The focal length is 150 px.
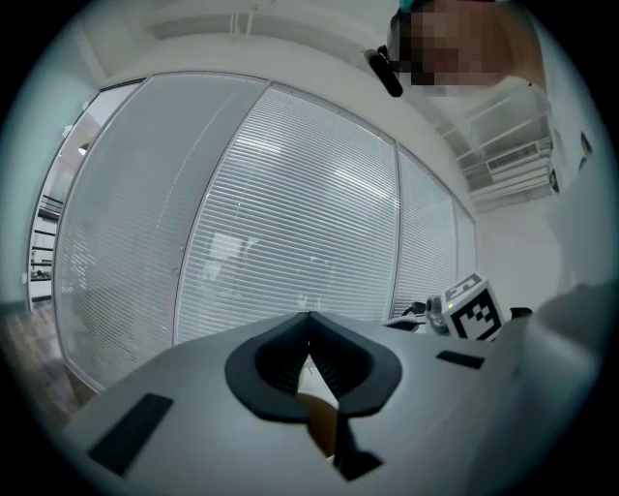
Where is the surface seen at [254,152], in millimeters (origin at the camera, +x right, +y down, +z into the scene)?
(-259, -442, 601)

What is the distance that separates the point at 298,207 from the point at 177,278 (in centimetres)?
57.7

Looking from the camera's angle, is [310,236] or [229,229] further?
[310,236]

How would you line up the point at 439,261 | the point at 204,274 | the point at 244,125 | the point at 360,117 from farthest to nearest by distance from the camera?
the point at 439,261 → the point at 360,117 → the point at 244,125 → the point at 204,274

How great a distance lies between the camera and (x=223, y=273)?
510mm

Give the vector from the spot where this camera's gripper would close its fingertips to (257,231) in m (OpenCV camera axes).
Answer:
(-0.219, -0.113, 0.465)

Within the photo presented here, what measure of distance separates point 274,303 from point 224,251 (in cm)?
28.7

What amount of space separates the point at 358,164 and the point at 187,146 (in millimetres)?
931

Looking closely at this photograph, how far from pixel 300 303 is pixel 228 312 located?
294mm

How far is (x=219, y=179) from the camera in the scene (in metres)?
0.534

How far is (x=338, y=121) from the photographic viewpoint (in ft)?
2.674

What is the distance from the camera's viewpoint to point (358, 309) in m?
0.702

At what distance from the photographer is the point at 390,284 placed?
793mm

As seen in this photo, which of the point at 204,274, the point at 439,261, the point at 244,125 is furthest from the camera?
the point at 439,261

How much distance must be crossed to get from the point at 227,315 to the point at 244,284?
0.142 m

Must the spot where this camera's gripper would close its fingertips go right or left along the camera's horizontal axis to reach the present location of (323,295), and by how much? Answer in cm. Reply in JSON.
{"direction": "right", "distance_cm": 5.6}

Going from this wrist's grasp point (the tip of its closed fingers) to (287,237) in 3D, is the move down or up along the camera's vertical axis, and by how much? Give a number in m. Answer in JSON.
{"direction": "up", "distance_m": 0.086}

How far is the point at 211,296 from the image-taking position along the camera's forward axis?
0.482 metres

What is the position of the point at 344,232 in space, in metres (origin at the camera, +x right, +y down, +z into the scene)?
(0.177, -0.063, 0.716)

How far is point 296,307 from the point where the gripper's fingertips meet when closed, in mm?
531

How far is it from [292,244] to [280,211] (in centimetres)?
15.2

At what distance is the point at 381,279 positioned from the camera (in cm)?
77.2

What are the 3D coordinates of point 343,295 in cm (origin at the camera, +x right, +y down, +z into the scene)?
(16.7, 24.6, 67.8)

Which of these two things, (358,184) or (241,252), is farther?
(358,184)

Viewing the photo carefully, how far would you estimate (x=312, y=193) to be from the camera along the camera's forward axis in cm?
68.0

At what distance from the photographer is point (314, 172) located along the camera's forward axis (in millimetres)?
698

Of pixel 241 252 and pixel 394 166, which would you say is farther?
pixel 394 166
